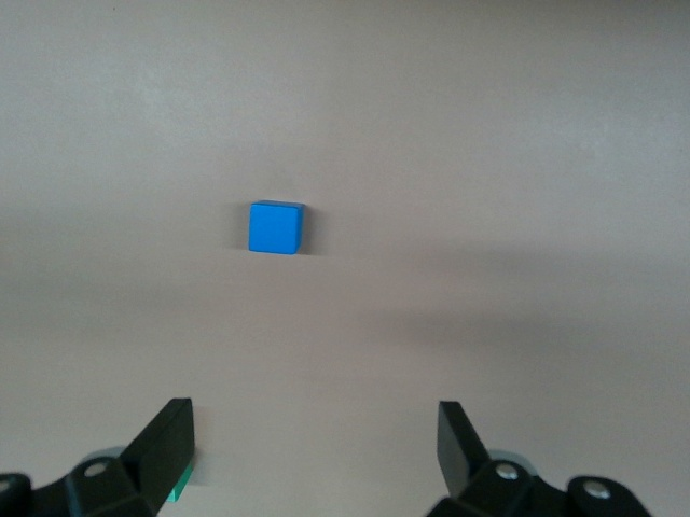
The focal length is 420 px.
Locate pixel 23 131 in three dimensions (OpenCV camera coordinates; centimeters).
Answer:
(-35.6, -14.1, 45.4)

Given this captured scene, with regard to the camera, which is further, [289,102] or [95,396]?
[95,396]

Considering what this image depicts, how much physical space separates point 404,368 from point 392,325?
5.8 cm

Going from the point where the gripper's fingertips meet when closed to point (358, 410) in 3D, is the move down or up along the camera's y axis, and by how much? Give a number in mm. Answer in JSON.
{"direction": "down", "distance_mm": 130}

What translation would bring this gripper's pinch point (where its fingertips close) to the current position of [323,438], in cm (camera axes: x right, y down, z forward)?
(-2.0, 17.0, 37.0)

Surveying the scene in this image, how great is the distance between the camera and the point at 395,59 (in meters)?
0.432

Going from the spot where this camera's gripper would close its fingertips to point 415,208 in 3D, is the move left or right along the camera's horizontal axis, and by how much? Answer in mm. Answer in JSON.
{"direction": "right", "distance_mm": 86}

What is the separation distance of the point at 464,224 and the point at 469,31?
0.200 m

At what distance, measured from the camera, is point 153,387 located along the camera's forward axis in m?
0.521

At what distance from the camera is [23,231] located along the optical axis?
1.570 ft

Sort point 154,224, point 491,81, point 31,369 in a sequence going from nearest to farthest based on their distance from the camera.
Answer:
point 491,81 < point 154,224 < point 31,369

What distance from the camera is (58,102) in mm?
446

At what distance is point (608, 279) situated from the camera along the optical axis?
482 mm

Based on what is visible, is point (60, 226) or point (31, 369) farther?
point (31, 369)

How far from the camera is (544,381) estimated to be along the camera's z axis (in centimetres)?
51.2

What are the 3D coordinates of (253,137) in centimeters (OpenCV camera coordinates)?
(-10.2, -13.3, 45.2)

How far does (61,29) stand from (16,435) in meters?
0.500

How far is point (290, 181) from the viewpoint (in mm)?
462

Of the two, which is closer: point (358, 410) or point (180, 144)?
point (180, 144)

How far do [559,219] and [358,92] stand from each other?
0.263 m

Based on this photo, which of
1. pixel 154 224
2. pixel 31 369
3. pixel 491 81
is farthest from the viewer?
pixel 31 369

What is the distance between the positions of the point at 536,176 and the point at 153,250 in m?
0.441

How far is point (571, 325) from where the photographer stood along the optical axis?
0.495 meters

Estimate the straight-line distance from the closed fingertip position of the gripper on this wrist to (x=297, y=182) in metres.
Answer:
0.335

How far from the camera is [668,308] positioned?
1.604 ft

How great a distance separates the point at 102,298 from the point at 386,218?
35.0 cm

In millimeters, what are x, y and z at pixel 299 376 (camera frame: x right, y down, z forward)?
(-60, 144, 514)
